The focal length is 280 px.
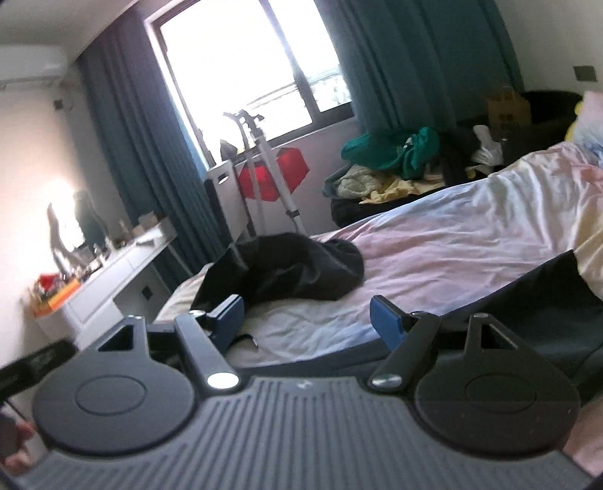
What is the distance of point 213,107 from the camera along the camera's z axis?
1933 mm

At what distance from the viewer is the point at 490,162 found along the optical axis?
111.6 cm

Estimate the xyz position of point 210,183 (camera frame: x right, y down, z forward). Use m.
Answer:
(-0.431, -0.248, 1.190)

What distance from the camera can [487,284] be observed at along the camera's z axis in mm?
395

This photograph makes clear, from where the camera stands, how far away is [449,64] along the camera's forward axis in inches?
54.96

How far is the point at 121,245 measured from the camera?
1.726 meters

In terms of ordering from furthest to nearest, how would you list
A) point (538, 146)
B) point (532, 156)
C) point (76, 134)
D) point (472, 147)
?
point (76, 134) → point (472, 147) → point (538, 146) → point (532, 156)

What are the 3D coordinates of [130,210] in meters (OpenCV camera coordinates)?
(-1.497, -0.239, 2.054)

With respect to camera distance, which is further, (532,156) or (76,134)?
(76,134)

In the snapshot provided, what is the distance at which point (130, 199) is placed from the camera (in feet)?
6.718

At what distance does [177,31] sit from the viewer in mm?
1675

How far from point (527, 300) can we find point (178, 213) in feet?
7.242

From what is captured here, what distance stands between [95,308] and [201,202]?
111.5cm

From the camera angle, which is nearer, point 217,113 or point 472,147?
point 472,147

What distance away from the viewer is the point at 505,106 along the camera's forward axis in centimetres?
123.7

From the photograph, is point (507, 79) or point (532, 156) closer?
point (532, 156)

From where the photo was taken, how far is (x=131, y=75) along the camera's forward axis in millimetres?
1638

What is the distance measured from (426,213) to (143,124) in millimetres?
2113

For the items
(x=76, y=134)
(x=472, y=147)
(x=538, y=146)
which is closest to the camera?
(x=538, y=146)

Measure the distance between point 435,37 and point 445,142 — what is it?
802 millimetres

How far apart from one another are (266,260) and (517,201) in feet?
2.115

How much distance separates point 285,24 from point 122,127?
1.519 m

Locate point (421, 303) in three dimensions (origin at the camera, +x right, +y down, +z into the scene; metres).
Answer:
(0.192, 0.108, 0.438)
